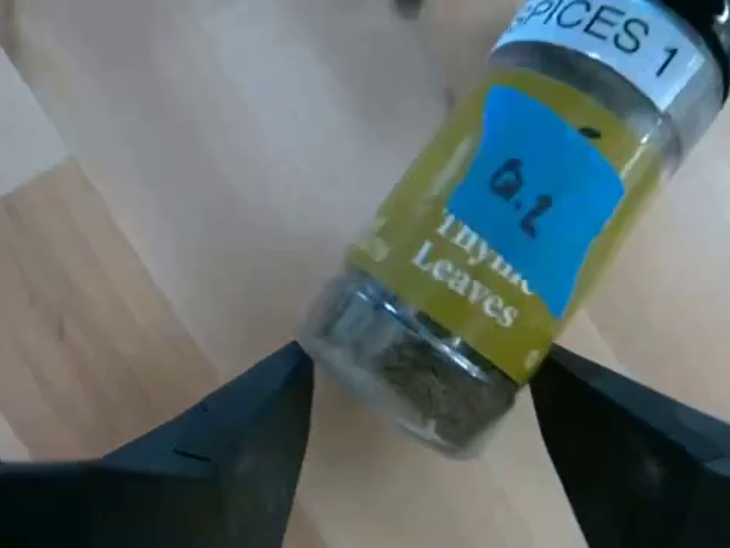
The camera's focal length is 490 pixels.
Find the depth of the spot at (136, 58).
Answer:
About 12.1 centimeters.
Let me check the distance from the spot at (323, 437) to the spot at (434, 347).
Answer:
About 5.4 centimeters.
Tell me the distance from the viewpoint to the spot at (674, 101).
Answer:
About 8.3 centimeters.
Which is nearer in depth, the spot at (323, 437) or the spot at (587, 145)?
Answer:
The spot at (587, 145).
